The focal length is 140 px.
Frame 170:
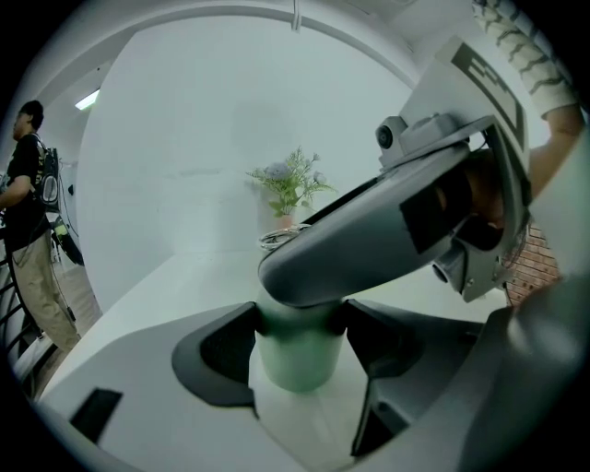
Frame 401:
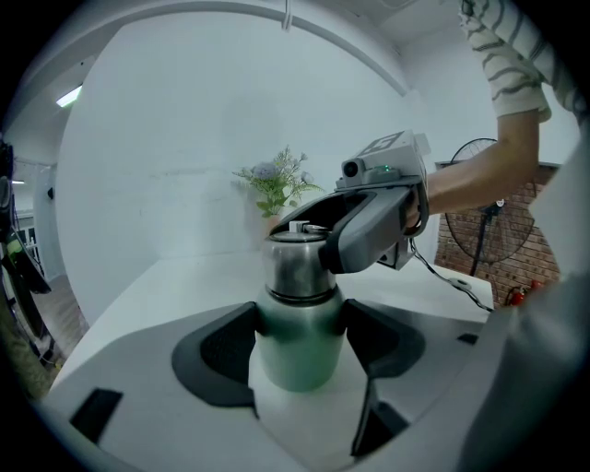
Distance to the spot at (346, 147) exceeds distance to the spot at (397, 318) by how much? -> Approximately 53.8 centimetres.
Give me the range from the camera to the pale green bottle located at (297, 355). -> Approximately 8.9 centimetres.
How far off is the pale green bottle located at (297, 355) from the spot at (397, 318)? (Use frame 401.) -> Approximately 7.8 centimetres.
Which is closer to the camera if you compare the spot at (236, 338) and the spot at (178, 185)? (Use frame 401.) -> The spot at (236, 338).
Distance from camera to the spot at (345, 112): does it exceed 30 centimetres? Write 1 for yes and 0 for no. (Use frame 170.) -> 1
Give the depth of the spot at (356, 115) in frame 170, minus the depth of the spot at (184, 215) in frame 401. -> 15.6 centimetres.
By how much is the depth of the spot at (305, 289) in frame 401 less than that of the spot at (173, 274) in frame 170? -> 20.0 centimetres.
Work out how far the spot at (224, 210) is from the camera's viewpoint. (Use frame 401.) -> Approximately 43.6 centimetres.
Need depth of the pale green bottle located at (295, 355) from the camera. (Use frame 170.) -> Approximately 9.1 centimetres.
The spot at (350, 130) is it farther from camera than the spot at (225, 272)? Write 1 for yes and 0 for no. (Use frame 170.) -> 1
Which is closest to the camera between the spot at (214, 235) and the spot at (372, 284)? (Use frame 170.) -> The spot at (372, 284).
